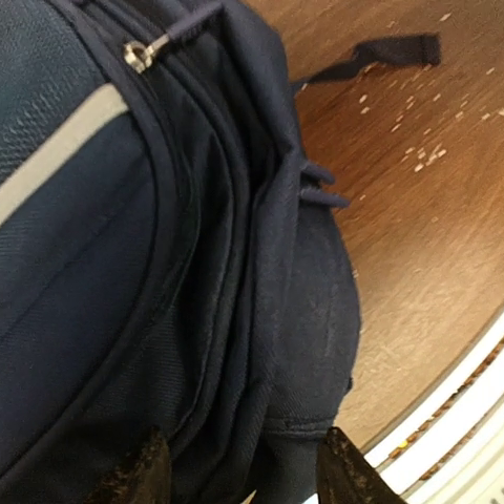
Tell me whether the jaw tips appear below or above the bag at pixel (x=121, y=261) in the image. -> Below.
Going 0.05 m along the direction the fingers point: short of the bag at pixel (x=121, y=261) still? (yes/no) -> No.
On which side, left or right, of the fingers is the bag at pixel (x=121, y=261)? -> left
